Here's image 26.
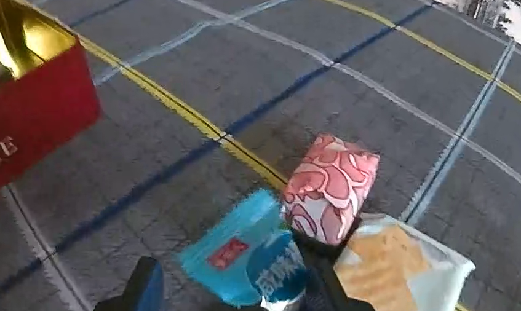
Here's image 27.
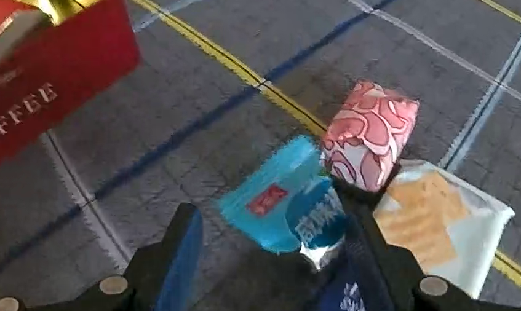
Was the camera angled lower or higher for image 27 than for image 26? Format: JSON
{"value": "lower"}

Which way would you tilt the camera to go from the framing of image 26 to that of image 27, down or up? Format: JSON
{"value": "down"}

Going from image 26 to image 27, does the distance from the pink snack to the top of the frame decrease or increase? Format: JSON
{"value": "decrease"}

